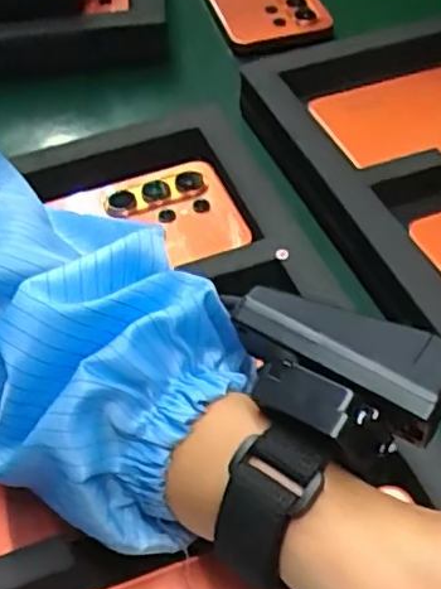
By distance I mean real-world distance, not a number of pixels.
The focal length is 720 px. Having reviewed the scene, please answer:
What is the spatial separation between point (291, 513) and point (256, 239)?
7.52 inches

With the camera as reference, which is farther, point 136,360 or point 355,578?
point 136,360

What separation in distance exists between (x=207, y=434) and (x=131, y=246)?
0.233ft

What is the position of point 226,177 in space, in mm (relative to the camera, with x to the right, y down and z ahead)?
(3, -64, 400)

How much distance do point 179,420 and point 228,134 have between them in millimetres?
228

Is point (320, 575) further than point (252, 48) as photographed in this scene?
No

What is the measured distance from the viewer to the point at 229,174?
400 millimetres

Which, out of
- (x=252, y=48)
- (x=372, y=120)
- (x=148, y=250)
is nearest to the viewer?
(x=148, y=250)

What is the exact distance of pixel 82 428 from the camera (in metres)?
0.222

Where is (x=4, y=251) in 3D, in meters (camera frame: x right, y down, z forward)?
(-0.077, -0.015, 0.255)

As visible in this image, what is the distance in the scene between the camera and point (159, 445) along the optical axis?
229 millimetres

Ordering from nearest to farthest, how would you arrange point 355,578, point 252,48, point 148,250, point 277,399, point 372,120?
1. point 355,578
2. point 277,399
3. point 148,250
4. point 372,120
5. point 252,48

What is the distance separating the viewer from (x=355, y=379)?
0.701ft

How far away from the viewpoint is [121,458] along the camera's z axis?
235 millimetres

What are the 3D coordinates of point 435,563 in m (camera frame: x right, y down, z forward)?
(0.058, 0.073, 0.194)

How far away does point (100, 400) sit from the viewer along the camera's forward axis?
0.744 feet

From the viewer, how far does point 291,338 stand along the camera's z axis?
8.78 inches

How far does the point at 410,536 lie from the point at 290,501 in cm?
3.4

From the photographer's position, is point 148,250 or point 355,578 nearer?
point 355,578

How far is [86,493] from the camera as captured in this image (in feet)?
0.733

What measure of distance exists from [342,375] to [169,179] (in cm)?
22.6

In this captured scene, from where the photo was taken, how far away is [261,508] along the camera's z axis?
20.9 centimetres
